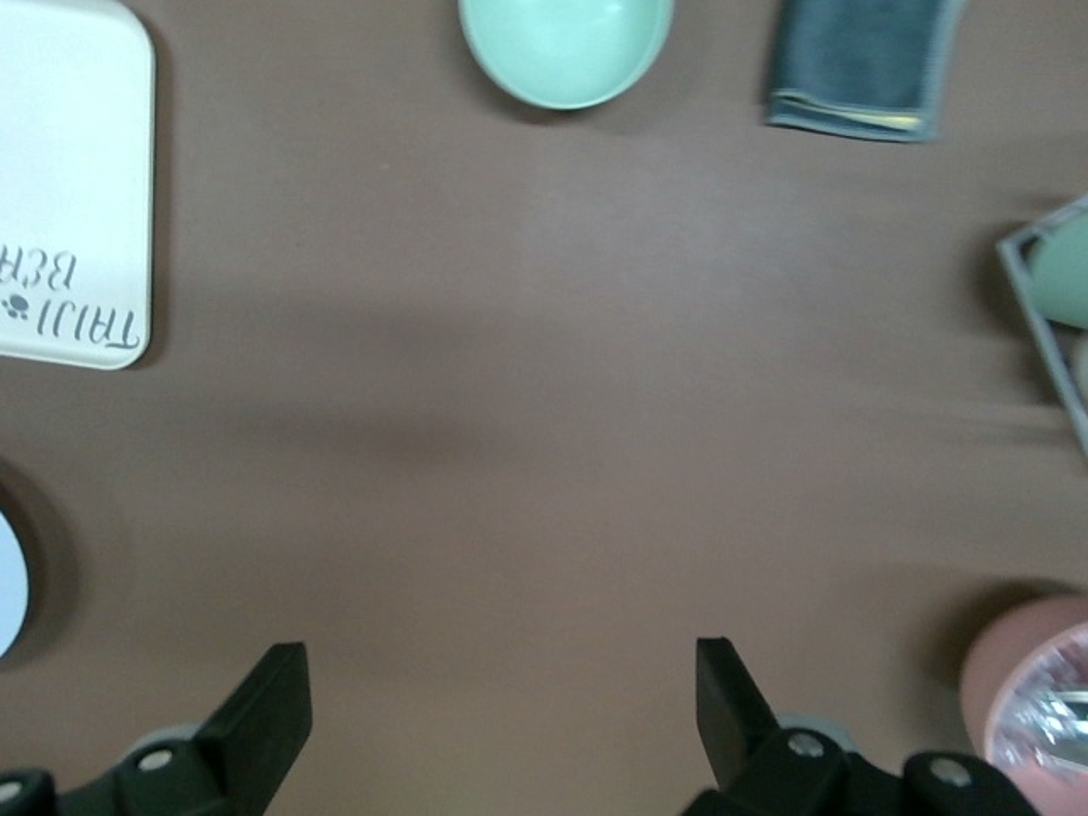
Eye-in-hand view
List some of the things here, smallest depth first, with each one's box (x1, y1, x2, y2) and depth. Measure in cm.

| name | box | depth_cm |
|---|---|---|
| mint green bowl | [459, 0, 673, 109] | 46.8 |
| blue folded cloth | [767, 0, 966, 141] | 46.9 |
| white tray | [0, 0, 155, 369] | 47.8 |
| pink cup | [960, 595, 1088, 816] | 51.4 |
| white tray | [998, 196, 1088, 457] | 51.4 |
| clear plastic wrapper | [991, 632, 1088, 782] | 52.6 |

